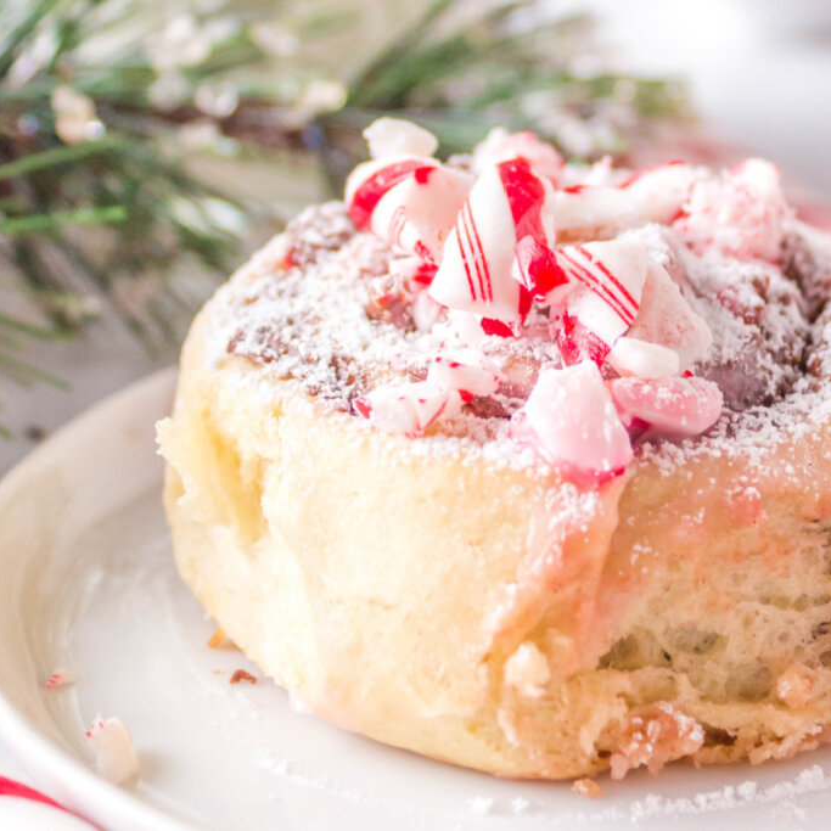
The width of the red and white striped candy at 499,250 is 1.1 cm.
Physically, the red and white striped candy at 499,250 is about 1.7 cm in length.
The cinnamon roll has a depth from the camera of 18.0 cm.
